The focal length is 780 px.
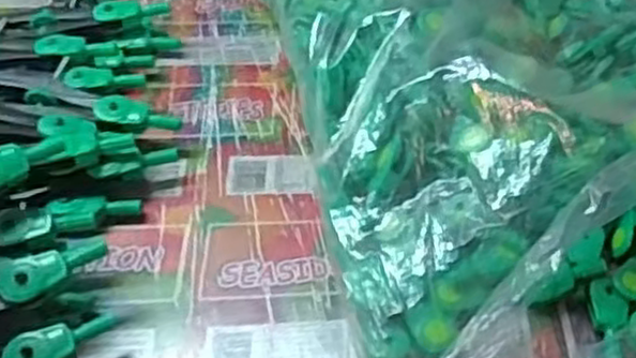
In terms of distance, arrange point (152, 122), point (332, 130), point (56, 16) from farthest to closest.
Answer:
point (56, 16), point (152, 122), point (332, 130)

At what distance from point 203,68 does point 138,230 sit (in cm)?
13.9

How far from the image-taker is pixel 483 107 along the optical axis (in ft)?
1.204

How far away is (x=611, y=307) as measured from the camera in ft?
1.192

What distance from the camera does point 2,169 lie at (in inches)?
15.18

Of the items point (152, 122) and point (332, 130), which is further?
point (152, 122)

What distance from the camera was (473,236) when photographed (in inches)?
13.79

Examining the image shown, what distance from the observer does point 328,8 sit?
45.0cm

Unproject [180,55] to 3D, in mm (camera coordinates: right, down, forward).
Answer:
(-88, -82, 537)

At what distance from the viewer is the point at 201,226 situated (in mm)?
432

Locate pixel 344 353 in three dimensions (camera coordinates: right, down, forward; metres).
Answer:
(0.014, 0.081, 0.369)

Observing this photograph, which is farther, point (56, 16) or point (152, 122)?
point (56, 16)

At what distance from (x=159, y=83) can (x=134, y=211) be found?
0.111m

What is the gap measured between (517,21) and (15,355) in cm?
30.1

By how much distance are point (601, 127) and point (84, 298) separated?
27.5 centimetres

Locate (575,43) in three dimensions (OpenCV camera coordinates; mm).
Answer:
(147, -78, 428)

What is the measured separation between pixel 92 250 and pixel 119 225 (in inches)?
2.14

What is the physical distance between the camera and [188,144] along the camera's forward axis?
1.561 feet

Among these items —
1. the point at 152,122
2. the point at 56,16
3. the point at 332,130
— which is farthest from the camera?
the point at 56,16

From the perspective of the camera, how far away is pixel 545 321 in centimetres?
37.4

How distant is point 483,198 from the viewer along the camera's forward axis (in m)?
0.359

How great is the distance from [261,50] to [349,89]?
13.1 centimetres
